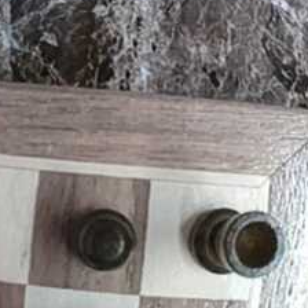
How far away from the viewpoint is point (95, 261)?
113mm

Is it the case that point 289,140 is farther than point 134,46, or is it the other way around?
point 134,46

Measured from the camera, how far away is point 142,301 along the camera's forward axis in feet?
0.395

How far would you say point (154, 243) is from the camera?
0.403 ft

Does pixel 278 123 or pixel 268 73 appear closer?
pixel 278 123

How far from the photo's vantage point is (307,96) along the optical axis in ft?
0.528

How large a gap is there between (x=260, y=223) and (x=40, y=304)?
6.1 centimetres

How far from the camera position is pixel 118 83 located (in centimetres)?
15.4

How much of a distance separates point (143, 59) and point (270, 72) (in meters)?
0.045

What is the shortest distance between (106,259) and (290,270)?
0.052 metres

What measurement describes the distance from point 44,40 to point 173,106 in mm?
55

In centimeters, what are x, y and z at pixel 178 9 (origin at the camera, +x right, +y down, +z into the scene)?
(1.0, -5.0, 16.1)

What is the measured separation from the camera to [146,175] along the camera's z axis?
0.125 m

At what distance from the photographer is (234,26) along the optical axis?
16.2 cm

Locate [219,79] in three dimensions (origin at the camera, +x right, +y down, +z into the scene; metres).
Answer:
(0.022, -0.025, 0.158)

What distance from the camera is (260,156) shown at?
0.130 metres
